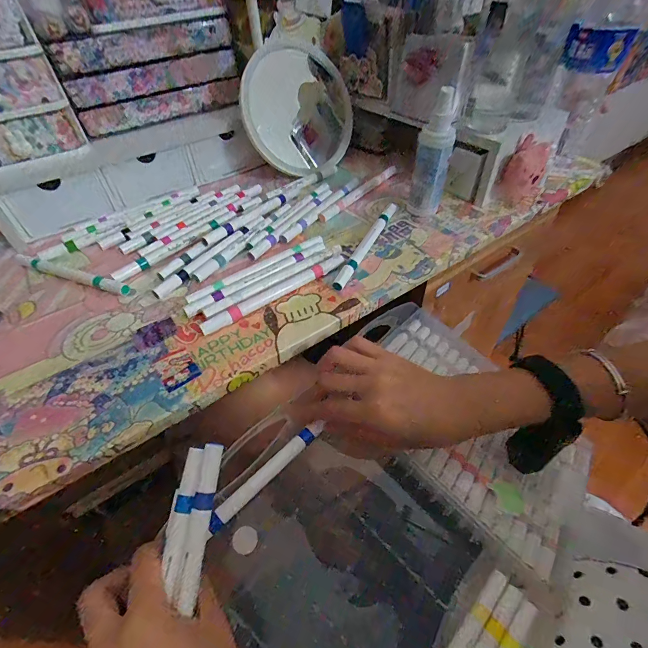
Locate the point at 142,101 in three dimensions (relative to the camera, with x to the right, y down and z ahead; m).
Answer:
(-0.244, -0.299, 0.486)

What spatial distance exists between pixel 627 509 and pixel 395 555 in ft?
0.998

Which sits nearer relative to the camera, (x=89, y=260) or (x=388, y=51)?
(x=89, y=260)

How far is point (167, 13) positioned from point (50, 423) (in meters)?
0.495

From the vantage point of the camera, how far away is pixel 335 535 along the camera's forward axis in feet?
1.001

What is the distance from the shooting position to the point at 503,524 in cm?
30.3

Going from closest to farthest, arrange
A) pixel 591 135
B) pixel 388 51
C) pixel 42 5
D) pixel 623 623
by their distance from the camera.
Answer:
pixel 623 623
pixel 42 5
pixel 388 51
pixel 591 135

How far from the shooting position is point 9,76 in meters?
0.377

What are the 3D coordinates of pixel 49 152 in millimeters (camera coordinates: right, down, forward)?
(-325, -203, 429)

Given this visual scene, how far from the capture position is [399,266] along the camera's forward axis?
0.388m

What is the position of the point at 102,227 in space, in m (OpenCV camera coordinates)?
(-0.279, -0.122, 0.455)

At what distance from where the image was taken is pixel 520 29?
0.348 m

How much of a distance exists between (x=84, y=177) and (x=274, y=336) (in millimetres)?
350

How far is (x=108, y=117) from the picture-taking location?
0.471 metres

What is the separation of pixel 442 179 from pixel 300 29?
301 millimetres

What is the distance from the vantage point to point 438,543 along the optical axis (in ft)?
0.990

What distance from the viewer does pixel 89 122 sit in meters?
0.459

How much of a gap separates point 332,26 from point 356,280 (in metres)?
0.407

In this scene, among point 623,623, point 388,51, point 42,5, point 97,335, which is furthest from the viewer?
point 388,51

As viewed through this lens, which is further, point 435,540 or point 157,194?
point 157,194

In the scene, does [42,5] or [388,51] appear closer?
[42,5]

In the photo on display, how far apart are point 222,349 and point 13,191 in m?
0.344

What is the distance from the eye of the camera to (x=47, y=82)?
40.0cm
